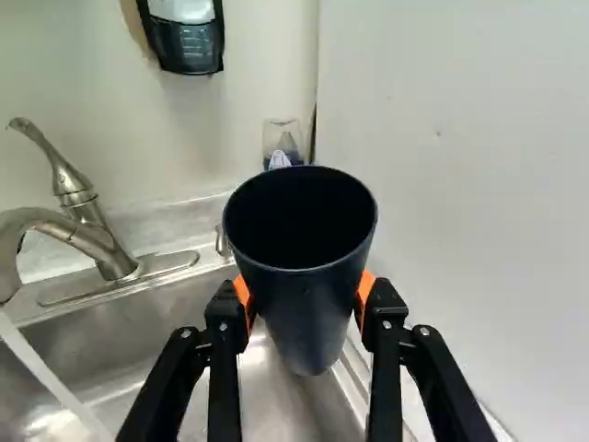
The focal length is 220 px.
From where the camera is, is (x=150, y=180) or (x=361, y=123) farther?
(x=150, y=180)

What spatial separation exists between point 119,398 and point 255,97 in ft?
2.122

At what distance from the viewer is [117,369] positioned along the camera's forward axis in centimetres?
41.5

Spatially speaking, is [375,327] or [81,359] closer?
[375,327]

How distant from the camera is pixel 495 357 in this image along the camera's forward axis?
22.5 cm

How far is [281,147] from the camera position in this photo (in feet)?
1.490

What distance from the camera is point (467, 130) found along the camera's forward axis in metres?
0.204

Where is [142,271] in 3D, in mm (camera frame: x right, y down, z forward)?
(-299, 77, 404)

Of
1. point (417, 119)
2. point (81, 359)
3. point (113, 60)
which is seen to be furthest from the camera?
point (81, 359)

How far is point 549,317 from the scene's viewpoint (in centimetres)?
17.6

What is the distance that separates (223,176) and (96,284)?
30.8cm

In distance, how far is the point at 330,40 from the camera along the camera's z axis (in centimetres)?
35.6

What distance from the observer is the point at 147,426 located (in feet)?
0.257

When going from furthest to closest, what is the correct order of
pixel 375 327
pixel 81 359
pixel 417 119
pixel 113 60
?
pixel 81 359 → pixel 113 60 → pixel 417 119 → pixel 375 327

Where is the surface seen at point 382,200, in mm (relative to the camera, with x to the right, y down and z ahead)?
(119, -44, 330)

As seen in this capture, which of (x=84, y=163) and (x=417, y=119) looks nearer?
(x=417, y=119)

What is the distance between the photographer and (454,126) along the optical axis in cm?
21.5

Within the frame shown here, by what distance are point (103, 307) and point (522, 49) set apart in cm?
61.1

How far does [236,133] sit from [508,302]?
503mm

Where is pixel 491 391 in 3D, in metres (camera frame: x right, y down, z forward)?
(0.207, 0.178, 0.234)

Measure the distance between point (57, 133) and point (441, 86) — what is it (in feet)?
1.823

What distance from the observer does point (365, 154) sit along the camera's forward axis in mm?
342
